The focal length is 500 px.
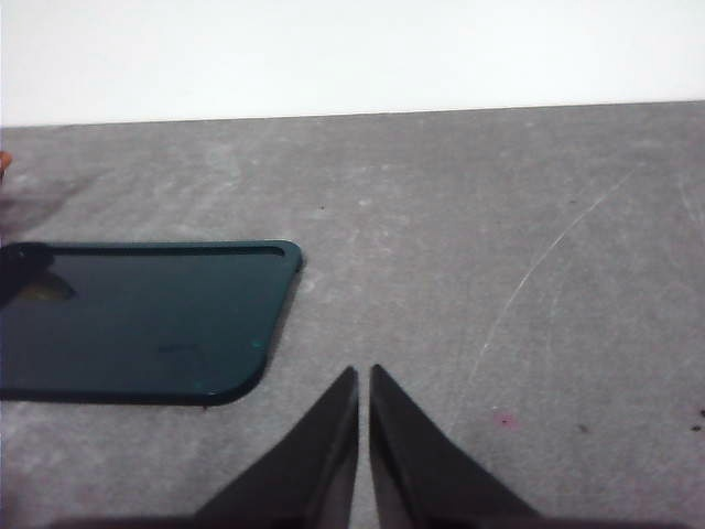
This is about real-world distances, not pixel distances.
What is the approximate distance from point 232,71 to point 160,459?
56.8cm

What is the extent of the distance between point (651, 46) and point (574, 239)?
1.264ft

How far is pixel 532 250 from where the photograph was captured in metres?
0.376

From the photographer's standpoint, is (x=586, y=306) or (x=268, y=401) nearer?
(x=268, y=401)

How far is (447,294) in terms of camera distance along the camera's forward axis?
33.9cm

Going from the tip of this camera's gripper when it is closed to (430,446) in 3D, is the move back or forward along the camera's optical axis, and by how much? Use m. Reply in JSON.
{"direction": "back", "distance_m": 0.040}

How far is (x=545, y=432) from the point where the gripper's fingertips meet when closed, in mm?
157

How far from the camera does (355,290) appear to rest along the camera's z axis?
0.350 m

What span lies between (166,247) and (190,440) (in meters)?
0.202

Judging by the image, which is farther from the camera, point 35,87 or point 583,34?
point 35,87

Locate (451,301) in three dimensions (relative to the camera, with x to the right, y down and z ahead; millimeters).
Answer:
(60, 26, 333)

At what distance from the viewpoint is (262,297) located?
0.346m

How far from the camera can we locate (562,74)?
63.8 centimetres

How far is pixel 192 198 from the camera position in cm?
49.6

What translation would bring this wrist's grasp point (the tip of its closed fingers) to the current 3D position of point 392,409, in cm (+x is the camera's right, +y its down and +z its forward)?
(0.5, -0.1, -2.7)

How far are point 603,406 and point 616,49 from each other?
0.533 m

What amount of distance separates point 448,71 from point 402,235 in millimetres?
342

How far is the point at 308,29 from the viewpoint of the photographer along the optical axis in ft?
2.103

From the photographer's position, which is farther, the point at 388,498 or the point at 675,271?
the point at 675,271

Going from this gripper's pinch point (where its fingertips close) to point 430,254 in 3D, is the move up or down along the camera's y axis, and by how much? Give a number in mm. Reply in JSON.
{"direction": "up", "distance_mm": 37}

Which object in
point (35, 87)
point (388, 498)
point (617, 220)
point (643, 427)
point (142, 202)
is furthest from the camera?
point (35, 87)

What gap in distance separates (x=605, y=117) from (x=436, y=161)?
0.241 meters

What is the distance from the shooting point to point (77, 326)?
33.4cm

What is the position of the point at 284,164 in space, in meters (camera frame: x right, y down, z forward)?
(-0.086, -0.110, 0.556)

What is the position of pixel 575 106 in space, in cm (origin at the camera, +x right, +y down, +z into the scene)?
(28.2, -20.7, 65.8)

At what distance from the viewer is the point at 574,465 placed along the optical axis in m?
0.226

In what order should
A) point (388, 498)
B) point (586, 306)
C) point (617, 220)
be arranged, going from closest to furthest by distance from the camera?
point (388, 498) → point (586, 306) → point (617, 220)
